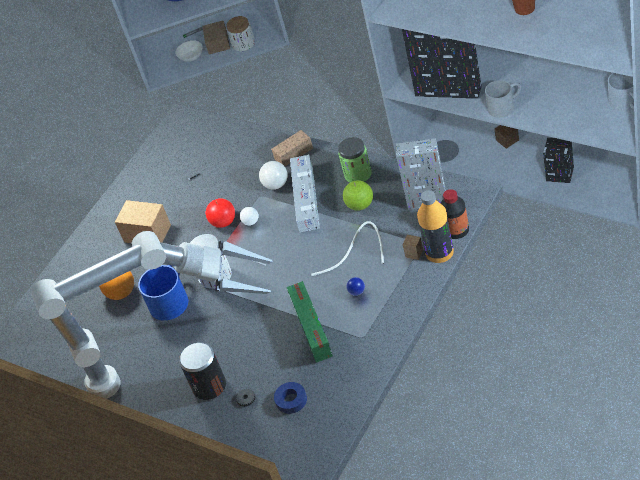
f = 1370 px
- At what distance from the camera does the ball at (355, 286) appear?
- Maybe 9.6 feet.
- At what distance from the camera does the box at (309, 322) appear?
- Maybe 9.4 feet.
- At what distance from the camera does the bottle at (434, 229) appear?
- Maybe 9.5 feet.
